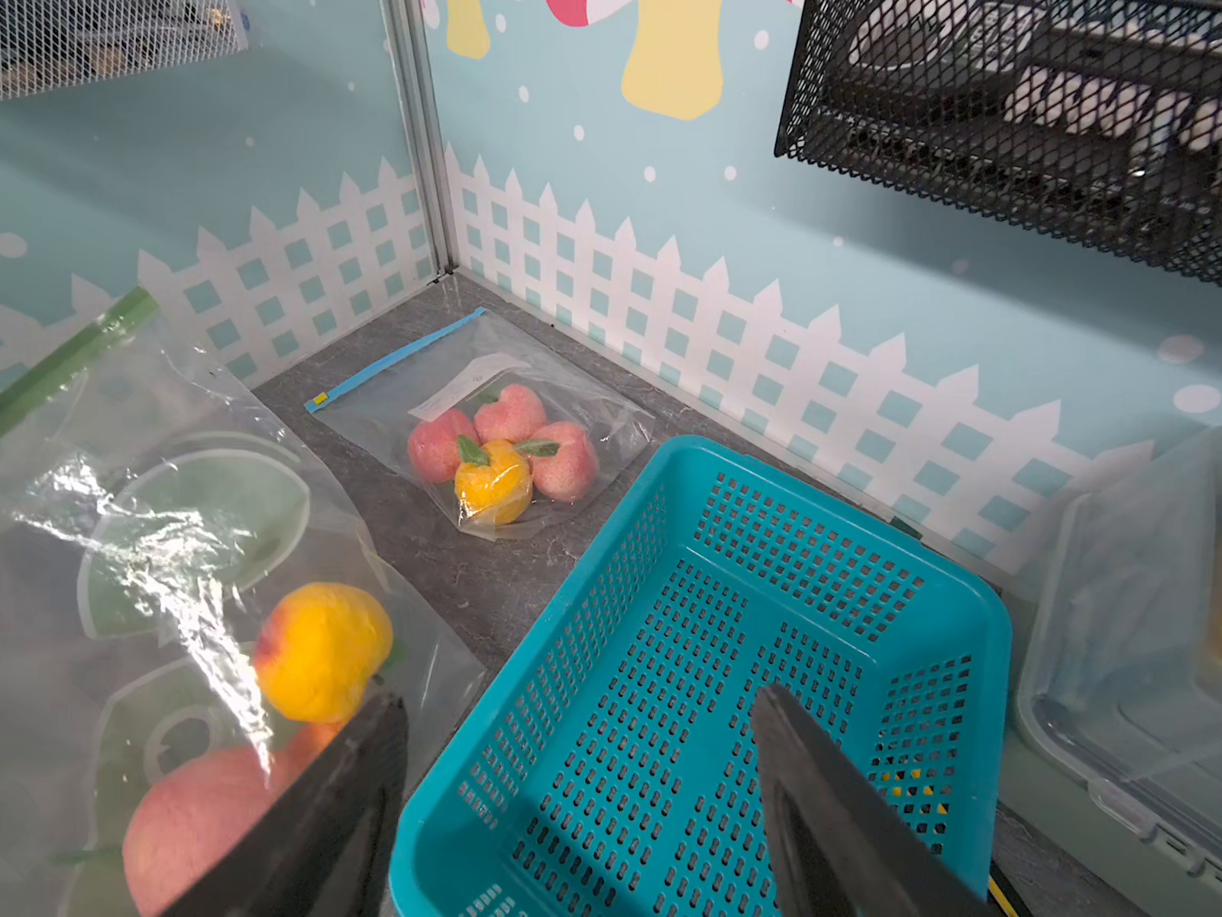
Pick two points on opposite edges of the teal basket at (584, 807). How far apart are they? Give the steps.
Actual size ≈ 32.5 cm
Opposite edges: (496, 677), (1006, 677)
Size in the image = 1006 − 496 = 510 px
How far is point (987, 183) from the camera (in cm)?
24.4
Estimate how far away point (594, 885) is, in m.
0.34
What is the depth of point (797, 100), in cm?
26.9
